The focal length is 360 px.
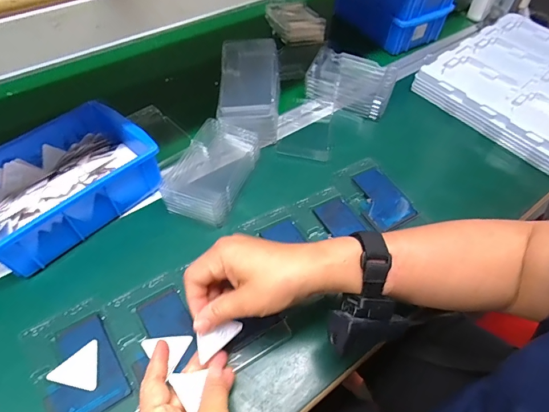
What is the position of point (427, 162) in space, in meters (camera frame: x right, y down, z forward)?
(0.233, -0.064, 0.546)

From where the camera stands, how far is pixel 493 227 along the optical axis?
0.328 meters

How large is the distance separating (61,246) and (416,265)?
1.187 ft

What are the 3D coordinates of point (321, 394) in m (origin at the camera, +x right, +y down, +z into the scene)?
(0.044, 0.178, 0.330)

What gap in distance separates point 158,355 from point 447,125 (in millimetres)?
539

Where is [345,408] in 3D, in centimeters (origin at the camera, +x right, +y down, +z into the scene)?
(9.7, 27.7, 47.6)

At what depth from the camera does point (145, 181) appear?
1.456 feet

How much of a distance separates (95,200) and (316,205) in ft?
0.823

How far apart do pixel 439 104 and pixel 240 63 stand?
0.327 metres

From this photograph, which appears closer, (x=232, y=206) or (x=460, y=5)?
(x=232, y=206)

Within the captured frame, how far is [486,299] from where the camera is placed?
0.315m

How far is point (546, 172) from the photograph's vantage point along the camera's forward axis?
1.678 ft

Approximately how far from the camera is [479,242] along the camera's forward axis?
314mm

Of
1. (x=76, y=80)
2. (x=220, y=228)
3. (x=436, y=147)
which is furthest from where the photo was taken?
(x=76, y=80)

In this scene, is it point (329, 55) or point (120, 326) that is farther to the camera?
point (329, 55)

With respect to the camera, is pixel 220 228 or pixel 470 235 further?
pixel 220 228

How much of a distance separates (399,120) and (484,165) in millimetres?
147

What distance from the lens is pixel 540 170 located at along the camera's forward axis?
517 mm

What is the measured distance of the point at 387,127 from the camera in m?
0.579

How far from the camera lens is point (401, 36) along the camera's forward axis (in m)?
0.660

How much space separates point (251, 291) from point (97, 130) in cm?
32.3

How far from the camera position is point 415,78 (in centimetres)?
60.8

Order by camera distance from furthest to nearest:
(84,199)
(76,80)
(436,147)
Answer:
(76,80), (436,147), (84,199)
